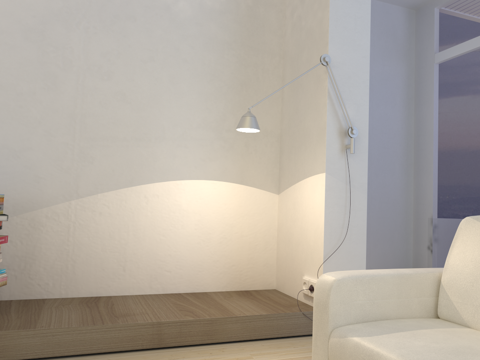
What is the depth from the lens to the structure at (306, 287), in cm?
290.6
